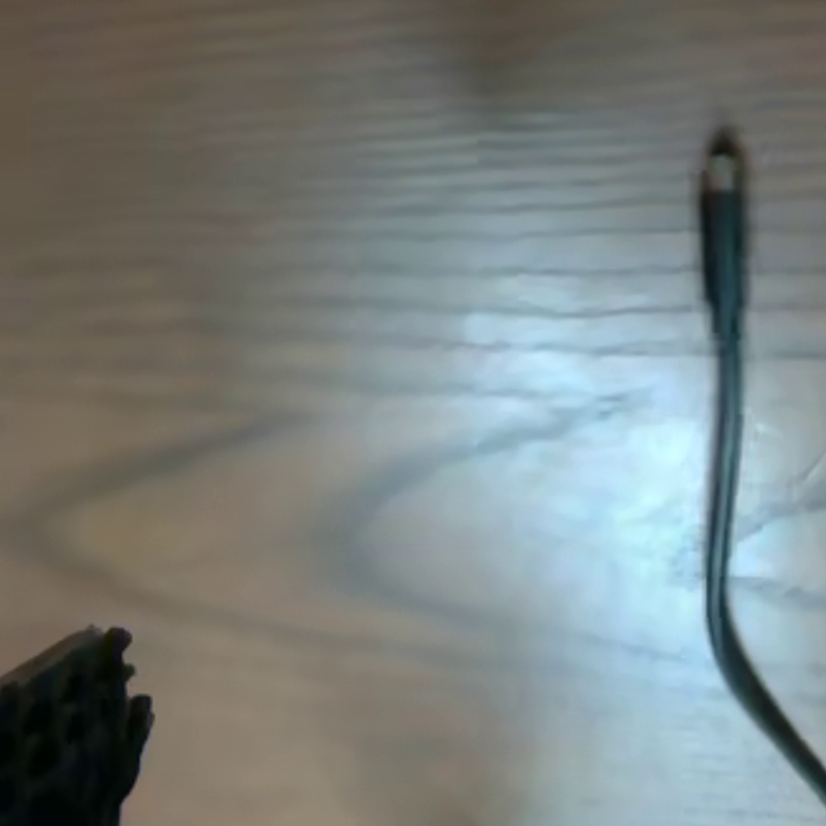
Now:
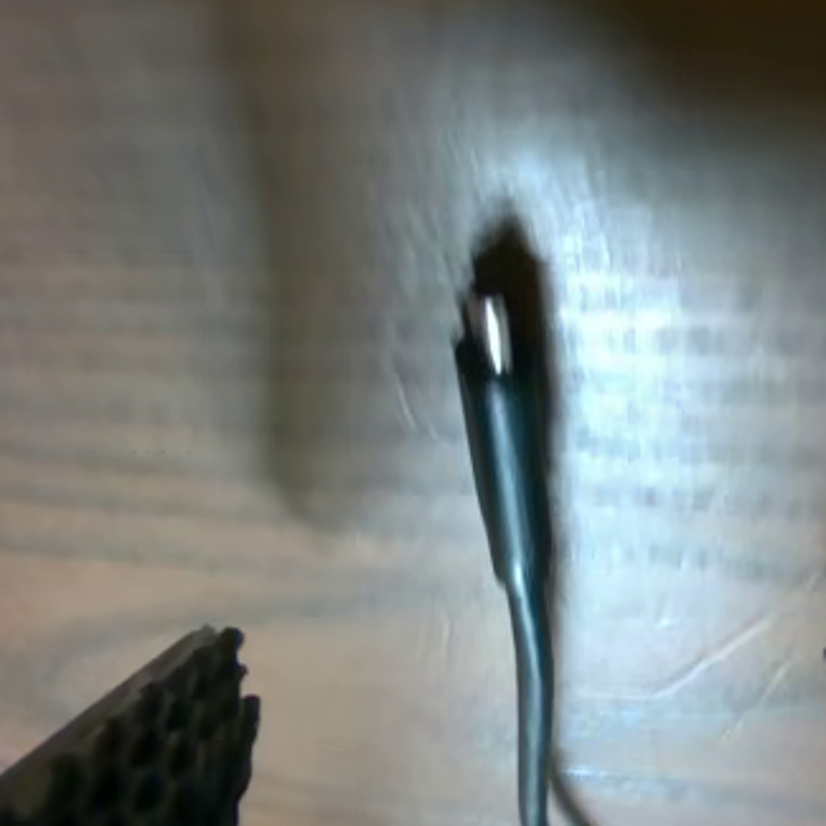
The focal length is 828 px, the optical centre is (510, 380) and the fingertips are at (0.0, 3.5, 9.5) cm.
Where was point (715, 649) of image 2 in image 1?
[824, 452]
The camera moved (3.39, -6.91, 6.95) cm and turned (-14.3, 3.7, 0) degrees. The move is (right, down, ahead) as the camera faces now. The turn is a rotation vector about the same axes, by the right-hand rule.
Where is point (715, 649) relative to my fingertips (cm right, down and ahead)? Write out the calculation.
In image 1: (824, 452)
Lens distortion: small
With the camera's turn undone = (824, 452) rotated by (14.3, -3.7, 0) degrees = (767, 245)
Shift in y = 245 - 649 = -404 px
Pixels from centre = 245 - 380 = -135 px
Depth = (focal length × move down - pixels from centre × move ahead) / shift = (828 × (-6.91) - (-135) × 6.95) / (-404) = (-5721.48 - (-938.25)) / (-404) = -4783.23 / (-404) = 11.8 cm
Right of the camera = (x - centre x) × depth / focal length = (715 - 510) × 11.8 / 828 = 2.9 cm
Down from the camera = (y - centre y) × depth / focal length = (649 - 380) × 11.8 / 828 = 3.8 cm
Offset = (right, down, depth) - fingertips = (2.9, 3.8, 11.8) - (0.0, 3.5, 9.5) = (2.9, 0.3, 2.3) cm
Between the fingers? no
